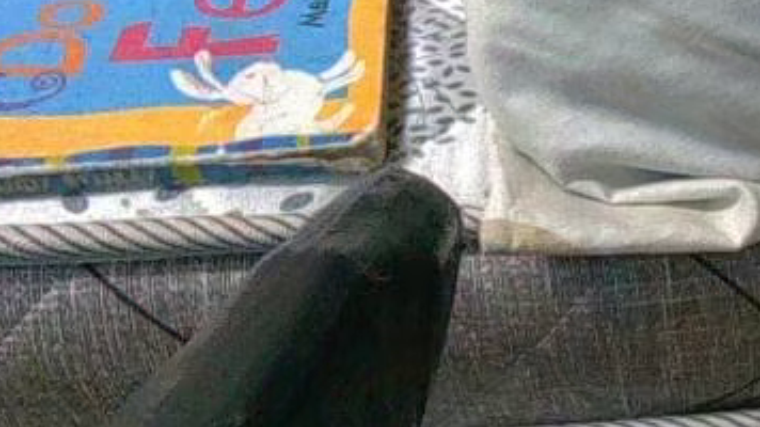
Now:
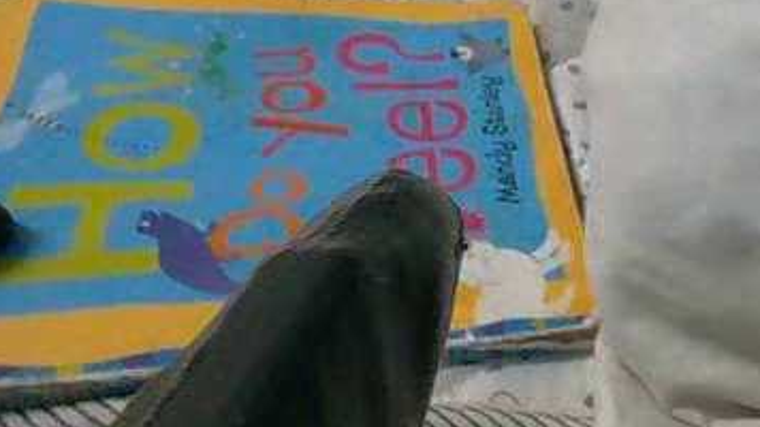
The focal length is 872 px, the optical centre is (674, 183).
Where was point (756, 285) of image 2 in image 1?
[626, 28]
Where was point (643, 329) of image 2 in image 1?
[526, 101]
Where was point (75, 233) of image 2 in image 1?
out of view
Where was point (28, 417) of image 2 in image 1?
out of view
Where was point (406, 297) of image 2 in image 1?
on the gripper
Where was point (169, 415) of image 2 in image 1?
on the gripper
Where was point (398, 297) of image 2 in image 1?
on the gripper
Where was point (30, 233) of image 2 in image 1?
out of view
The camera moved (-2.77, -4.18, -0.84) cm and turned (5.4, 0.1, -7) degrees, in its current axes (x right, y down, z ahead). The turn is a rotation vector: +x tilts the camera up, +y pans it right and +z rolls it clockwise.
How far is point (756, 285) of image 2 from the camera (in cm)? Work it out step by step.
Match in image 1: (626, 28)
Lens distortion: small
Corrected for the turn = (626, 28) rotated by (-5.4, -0.1, 7) degrees = (639, 107)
Parallax in y = 107 - 285 = -178 px
Pixels from centre = 107 - 183 = -76 px
Depth = (focal length * move down - pixels from centre * move ahead) / parallax = (872 * (-4.18) - (-76) * (-0.84)) / (-178) = (-3644.96 - 63.84) / (-178) = -3708.8 / (-178) = 20.8 cm
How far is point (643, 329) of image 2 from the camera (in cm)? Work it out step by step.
Match in image 1: (526, 101)
Lens distortion: small
Corrected for the turn = (526, 101) rotated by (-5.4, -0.1, 7) degrees = (531, 166)
Parallax in y = 166 - 329 = -163 px
Pixels from centre = 166 - 183 = -17 px
Depth = (focal length * move down - pixels from centre * move ahead) / parallax = (872 * (-4.18) - (-17) * (-0.84)) / (-163) = (-3644.96 - 14.28) / (-163) = -3659.24 / (-163) = 22.4 cm
